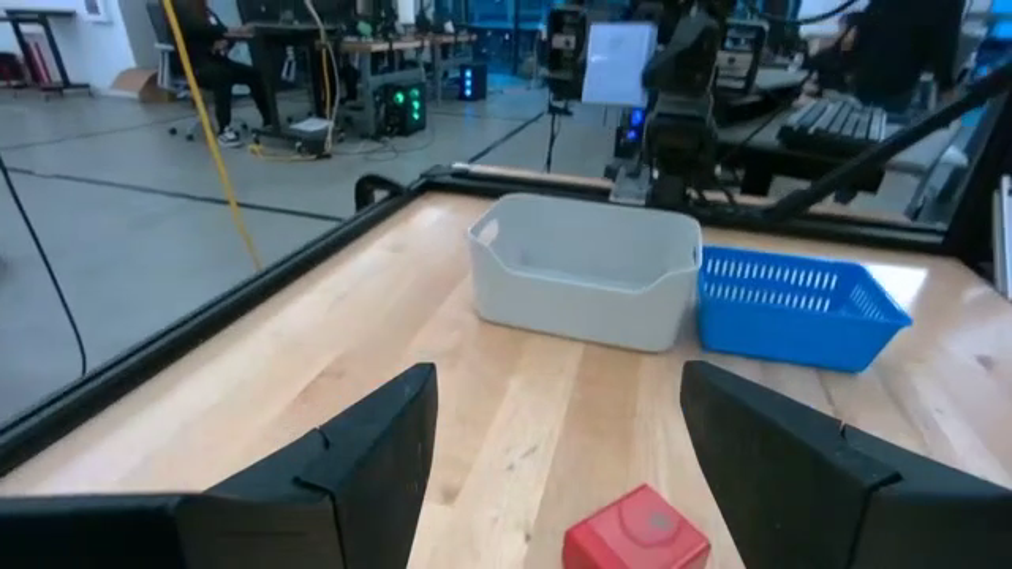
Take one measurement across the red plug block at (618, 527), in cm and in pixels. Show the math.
Real span ≈ 5.9 cm
Endpoints: (573, 527), (693, 527)
Apparent span = 693 − 573 = 120 px
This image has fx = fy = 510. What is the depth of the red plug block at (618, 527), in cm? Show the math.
Distance = focal length × real span / apparent span = 510 × 5.9 / 120 = 25.1 cm
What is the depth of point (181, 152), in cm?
407.3
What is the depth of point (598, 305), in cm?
41.4
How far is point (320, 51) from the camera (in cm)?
393.2
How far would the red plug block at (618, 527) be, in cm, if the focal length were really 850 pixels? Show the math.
Distance = focal length × real span / apparent span = 850 × 5.9 / 120 = 41.8 cm
